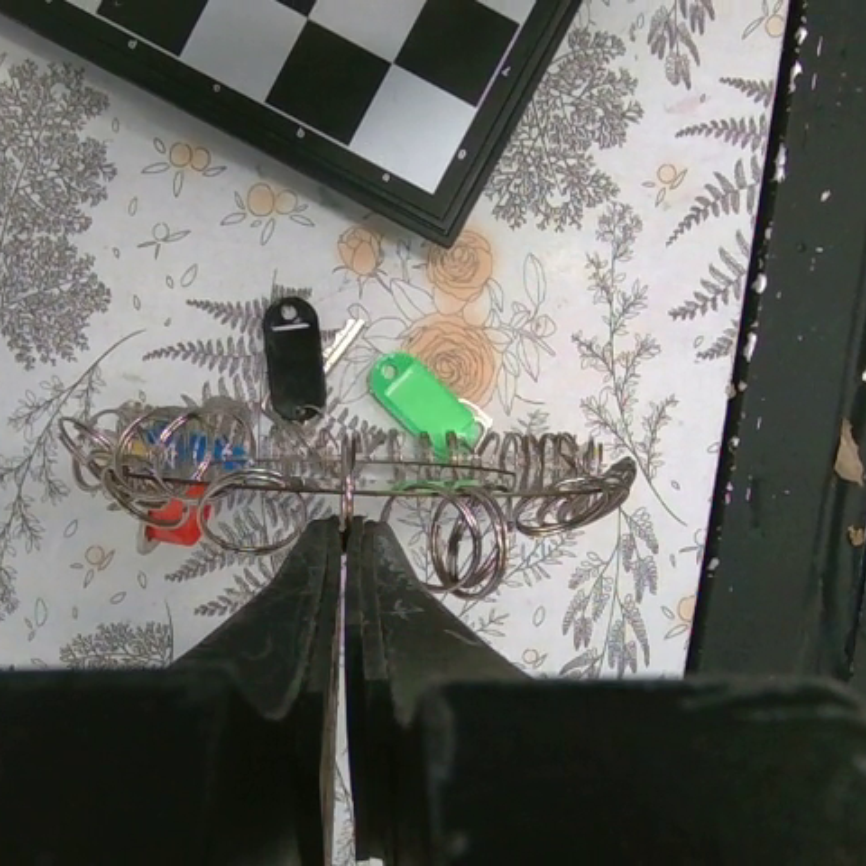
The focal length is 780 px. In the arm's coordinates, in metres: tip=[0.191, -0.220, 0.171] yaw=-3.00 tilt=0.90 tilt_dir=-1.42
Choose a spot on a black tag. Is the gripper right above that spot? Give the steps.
Black tag: pixel (291, 323)
Spot straight below the gripper: (363, 498)
Error right in the picture ~ -0.028 m
Error up in the picture ~ 0.068 m
Picture right, in the arm's axes = (cos(yaw), sin(yaw)) = (cos(-3.00), sin(-3.00)) = (-0.990, -0.141)
Picture up, in the arm's axes = (-sin(yaw), cos(yaw)) = (0.141, -0.990)
Move = error right * picture right + error up * picture up = -0.028 * (-0.990, -0.141) + 0.068 * (0.141, -0.990) = (0.037, -0.063) m
Target = tip + move = (0.191, -0.220) + (0.037, -0.063) = (0.228, -0.283) m
Length of the move = sqrt(0.037**2 + (-0.063)**2) = 0.073 m
Lined up (within 0.02 m)? 0.073 >= 0.02, so no
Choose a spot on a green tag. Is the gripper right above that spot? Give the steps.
Green tag: pixel (408, 388)
Spot straight below the gripper: (363, 498)
Error right in the picture ~ 0.018 m
Error up in the picture ~ 0.043 m
Picture right, in the arm's axes = (cos(yaw), sin(yaw)) = (cos(-3.00), sin(-3.00)) = (-0.990, -0.141)
Picture up, in the arm's axes = (-sin(yaw), cos(yaw)) = (0.141, -0.990)
Move = error right * picture right + error up * picture up = 0.018 * (-0.990, -0.141) + 0.043 * (0.141, -0.990) = (-0.012, -0.045) m
Target = tip + move = (0.191, -0.220) + (-0.012, -0.045) = (0.179, -0.265) m
Length of the move = sqrt((-0.012)**2 + (-0.045)**2) = 0.047 m
Lined up (within 0.02 m)? 0.047 >= 0.02, so no
